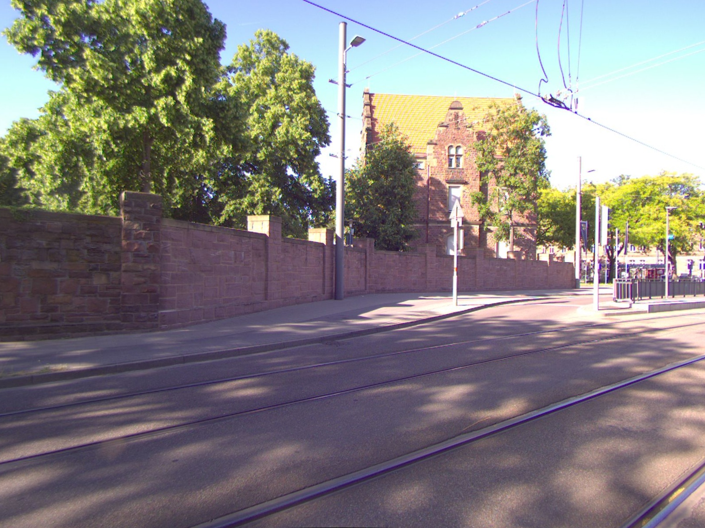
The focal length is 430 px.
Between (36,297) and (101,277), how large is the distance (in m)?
1.11

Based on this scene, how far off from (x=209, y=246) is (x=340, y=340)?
4.11 metres

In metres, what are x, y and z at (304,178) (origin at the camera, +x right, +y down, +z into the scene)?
(-4.07, -6.97, 36.93)

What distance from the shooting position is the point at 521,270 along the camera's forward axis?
1249 inches

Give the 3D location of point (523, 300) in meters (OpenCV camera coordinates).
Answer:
(7.78, 1.61, 19.92)

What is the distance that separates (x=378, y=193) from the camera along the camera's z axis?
2609 centimetres

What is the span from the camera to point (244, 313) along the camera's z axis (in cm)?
1137

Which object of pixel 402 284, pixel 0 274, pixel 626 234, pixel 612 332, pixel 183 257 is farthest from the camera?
pixel 626 234

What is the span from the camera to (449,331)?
10275 mm

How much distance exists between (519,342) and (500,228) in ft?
106

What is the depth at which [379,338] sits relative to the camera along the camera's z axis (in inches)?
361

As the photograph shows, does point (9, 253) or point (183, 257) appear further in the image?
point (183, 257)

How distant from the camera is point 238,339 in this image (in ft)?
26.6

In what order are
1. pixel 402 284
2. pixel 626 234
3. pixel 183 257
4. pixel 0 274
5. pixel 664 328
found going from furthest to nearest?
1. pixel 626 234
2. pixel 402 284
3. pixel 664 328
4. pixel 183 257
5. pixel 0 274

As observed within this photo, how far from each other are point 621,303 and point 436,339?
12160 mm

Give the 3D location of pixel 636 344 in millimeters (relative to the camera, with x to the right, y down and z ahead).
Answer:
(5787, 1583, 8955)

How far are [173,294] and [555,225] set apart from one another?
60.4m

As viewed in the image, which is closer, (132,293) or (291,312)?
(132,293)

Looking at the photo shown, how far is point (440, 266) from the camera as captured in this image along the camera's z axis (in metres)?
25.5

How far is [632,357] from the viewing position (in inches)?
297

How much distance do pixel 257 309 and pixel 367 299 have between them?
5296mm

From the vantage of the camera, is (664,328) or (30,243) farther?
(664,328)

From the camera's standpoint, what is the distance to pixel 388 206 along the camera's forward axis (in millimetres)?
25819
